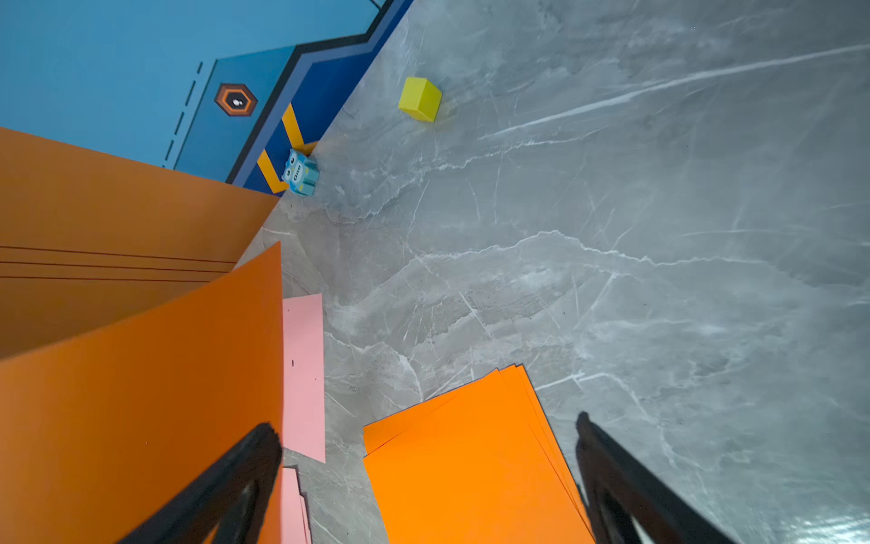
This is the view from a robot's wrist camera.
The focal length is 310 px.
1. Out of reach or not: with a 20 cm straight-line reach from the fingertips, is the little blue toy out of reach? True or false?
true
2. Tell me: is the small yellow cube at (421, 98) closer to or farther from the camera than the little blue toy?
closer
